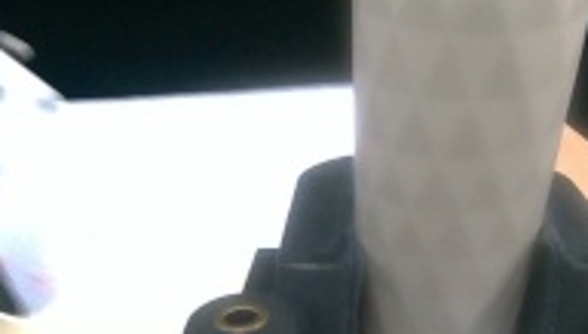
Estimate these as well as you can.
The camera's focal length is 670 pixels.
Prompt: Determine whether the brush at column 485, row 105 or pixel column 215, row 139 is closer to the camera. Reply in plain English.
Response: The brush at column 485, row 105 is nearer.

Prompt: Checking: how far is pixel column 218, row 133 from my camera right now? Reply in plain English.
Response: The camera is 16.8 inches from pixel column 218, row 133.

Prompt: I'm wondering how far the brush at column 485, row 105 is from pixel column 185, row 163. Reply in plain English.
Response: roughly 13.2 inches

